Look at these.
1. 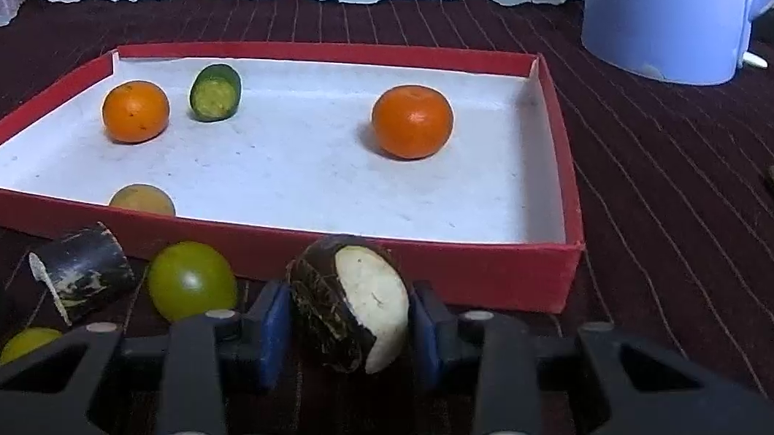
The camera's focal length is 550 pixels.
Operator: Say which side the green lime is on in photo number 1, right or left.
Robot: left
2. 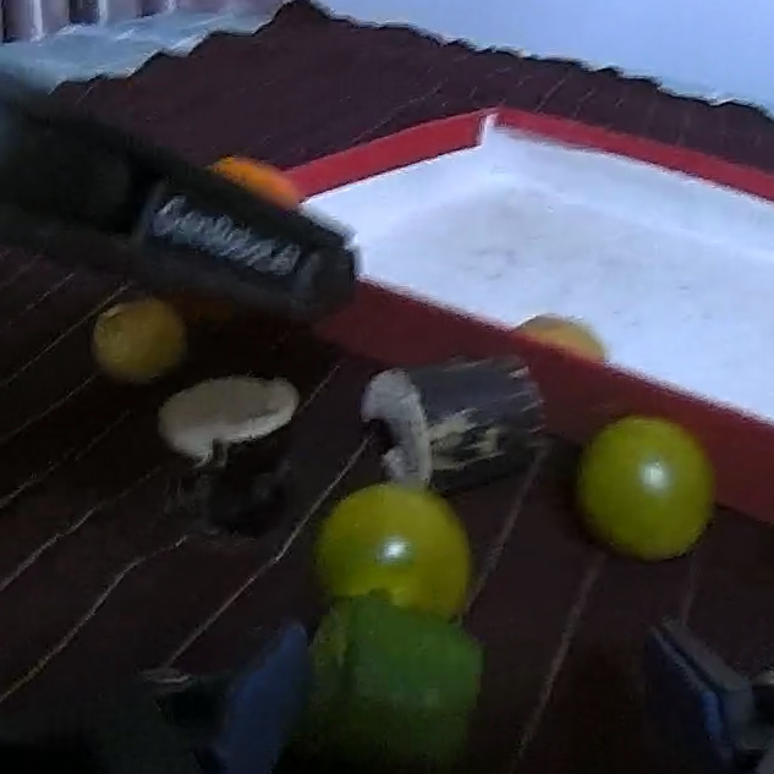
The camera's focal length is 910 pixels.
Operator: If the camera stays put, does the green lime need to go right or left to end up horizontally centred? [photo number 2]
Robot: left
